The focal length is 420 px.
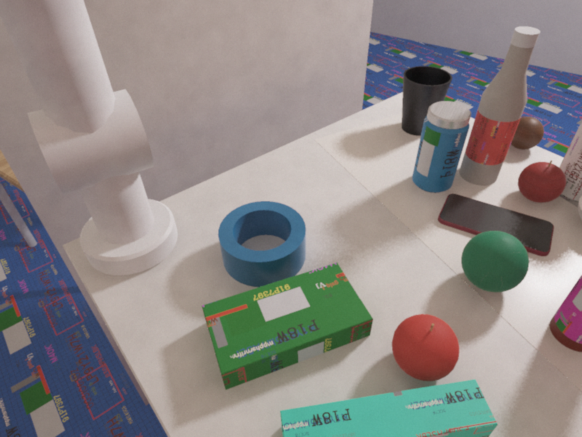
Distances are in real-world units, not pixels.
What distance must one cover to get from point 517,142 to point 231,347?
0.603 meters

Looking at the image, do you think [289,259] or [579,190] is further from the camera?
[579,190]

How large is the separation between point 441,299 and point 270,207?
0.249m

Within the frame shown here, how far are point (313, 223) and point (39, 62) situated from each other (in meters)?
0.385

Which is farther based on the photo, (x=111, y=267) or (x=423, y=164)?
(x=423, y=164)

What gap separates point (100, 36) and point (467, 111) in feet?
1.775

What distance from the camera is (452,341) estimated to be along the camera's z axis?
41.7cm

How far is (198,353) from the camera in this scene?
0.473 m

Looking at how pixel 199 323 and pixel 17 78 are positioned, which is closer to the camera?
pixel 199 323

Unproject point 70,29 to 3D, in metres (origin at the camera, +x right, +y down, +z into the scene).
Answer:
(-0.201, -0.172, 0.387)

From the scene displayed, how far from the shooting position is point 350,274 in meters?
0.552

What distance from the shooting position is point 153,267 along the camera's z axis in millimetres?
568

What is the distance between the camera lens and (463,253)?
519mm

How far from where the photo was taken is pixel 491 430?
1.259ft

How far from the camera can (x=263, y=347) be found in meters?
0.439

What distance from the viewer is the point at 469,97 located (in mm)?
2487

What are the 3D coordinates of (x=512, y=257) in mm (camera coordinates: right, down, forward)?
(250, 44, 479)
